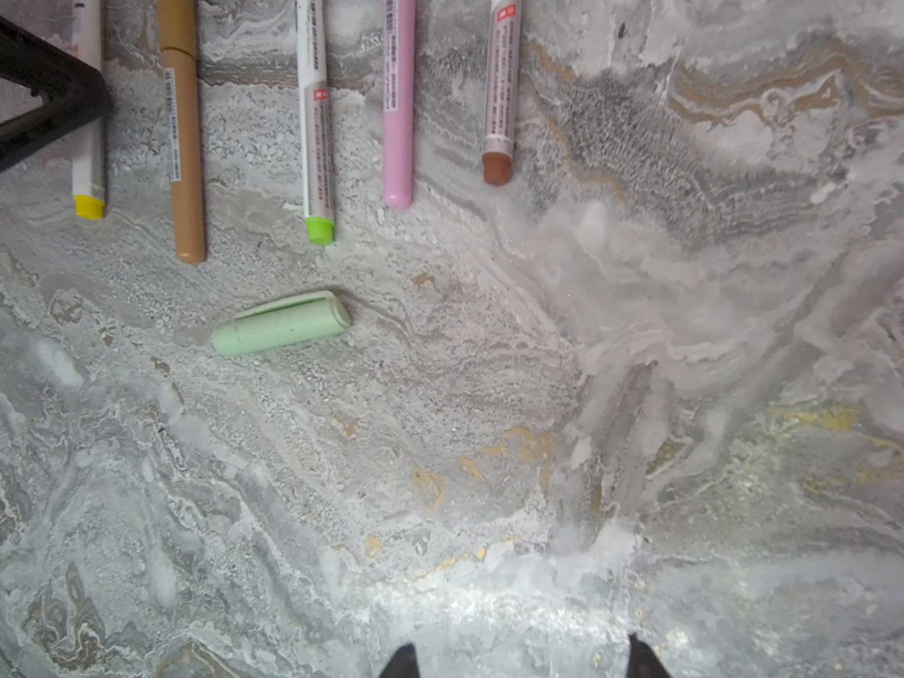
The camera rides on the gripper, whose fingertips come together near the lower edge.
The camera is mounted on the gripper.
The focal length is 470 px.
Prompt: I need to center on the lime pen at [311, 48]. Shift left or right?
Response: Left

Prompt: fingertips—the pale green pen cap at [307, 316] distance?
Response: 14.5 centimeters

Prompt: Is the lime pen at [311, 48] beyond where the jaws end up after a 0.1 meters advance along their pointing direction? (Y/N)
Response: Y

